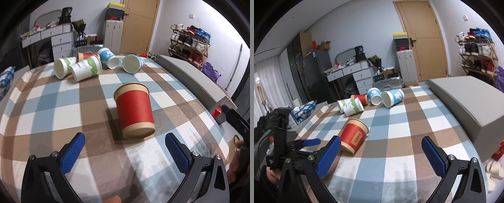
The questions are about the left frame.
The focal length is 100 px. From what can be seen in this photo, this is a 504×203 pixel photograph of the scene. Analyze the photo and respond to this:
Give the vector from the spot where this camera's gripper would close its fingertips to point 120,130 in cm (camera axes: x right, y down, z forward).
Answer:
(-0.9, 1.0, 4.2)

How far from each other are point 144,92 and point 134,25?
219.0 centimetres

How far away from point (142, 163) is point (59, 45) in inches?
66.80

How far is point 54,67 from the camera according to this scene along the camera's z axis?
242 mm

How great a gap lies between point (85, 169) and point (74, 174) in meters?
0.02

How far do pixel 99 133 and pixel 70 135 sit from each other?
0.05m

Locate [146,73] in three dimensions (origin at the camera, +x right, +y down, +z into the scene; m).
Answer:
(0.086, -0.138, 0.370)

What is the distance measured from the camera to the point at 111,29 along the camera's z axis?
1.12 meters

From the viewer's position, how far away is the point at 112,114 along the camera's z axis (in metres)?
0.20

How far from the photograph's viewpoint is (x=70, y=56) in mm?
1211

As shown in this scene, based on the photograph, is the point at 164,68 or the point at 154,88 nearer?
the point at 154,88

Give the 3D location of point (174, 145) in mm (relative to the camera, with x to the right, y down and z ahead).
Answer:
(50, 39, 84)

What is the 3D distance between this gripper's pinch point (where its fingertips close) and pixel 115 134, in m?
0.04

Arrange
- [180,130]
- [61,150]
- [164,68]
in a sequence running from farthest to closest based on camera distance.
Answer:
[164,68], [180,130], [61,150]

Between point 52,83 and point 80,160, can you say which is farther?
point 52,83

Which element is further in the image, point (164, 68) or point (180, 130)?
point (164, 68)

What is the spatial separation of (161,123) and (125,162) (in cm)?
11.5

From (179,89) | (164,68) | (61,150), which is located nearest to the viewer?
(61,150)

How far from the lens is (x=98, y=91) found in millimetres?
242

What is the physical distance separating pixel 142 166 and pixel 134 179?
0.03 metres

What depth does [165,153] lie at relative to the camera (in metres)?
0.15

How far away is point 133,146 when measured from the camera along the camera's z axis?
0.15 m

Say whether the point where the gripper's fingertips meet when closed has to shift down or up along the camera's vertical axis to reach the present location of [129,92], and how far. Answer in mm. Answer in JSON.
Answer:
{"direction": "up", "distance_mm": 58}

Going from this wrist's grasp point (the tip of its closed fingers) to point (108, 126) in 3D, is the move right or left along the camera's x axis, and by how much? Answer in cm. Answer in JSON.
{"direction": "left", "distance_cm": 3.0}

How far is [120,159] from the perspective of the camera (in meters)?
0.14

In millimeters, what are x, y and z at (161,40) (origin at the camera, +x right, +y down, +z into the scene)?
(820, -1504, 1704)

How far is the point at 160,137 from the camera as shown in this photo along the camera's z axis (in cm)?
17.3
